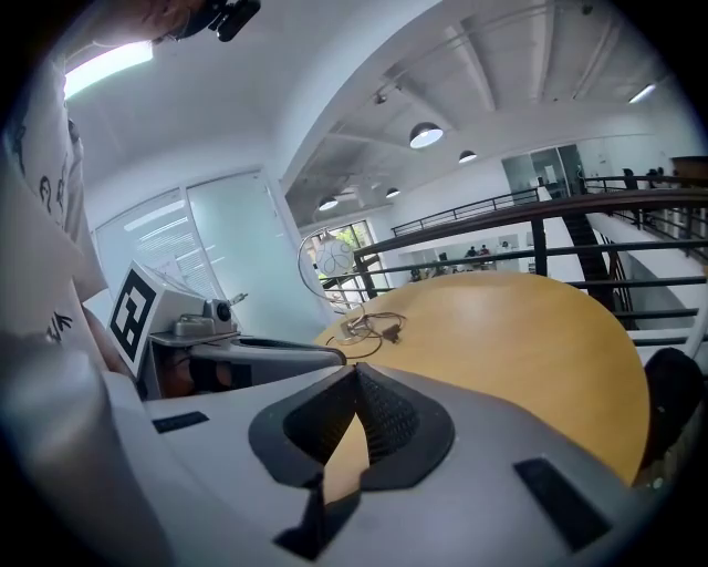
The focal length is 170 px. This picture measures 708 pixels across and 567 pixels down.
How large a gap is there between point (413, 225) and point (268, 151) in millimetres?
5331

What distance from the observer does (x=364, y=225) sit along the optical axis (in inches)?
238.77

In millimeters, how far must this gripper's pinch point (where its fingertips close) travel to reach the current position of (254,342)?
89

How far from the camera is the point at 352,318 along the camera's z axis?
71.4 centimetres

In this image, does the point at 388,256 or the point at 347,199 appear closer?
the point at 347,199

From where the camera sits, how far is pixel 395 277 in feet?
18.379

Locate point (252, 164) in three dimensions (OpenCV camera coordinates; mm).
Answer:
(-1211, -1376, 1543)

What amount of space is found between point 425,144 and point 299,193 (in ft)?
10.797

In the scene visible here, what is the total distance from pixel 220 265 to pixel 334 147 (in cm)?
353.8

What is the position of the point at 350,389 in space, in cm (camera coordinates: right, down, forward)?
(-0.4, 6.9, 9.6)

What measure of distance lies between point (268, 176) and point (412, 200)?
5296 millimetres

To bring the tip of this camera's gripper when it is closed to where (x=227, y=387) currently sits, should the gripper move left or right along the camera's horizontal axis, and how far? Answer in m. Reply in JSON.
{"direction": "left", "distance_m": 0.075}

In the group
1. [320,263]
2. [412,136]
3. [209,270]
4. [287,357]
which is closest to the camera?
[287,357]

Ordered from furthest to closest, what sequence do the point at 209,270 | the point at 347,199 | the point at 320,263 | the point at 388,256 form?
the point at 388,256, the point at 347,199, the point at 209,270, the point at 320,263

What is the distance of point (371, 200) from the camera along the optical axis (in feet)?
16.172

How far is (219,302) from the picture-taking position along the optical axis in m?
0.129

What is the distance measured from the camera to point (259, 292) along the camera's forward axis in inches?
64.07

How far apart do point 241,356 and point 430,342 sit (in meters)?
0.461

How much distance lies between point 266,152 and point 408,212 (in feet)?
17.514

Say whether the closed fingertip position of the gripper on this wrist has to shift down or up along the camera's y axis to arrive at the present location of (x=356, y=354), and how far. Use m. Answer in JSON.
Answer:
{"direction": "down", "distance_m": 0.179}

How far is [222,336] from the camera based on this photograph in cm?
11.7

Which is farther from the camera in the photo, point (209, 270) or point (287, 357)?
point (209, 270)

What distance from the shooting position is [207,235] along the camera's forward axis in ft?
4.329

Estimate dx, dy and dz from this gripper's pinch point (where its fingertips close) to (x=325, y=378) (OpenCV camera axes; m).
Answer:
(-0.011, 0.003, -0.018)

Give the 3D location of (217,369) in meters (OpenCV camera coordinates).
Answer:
(-0.087, 0.055, 0.080)

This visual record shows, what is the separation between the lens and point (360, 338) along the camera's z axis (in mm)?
578

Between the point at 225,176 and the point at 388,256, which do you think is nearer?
the point at 225,176
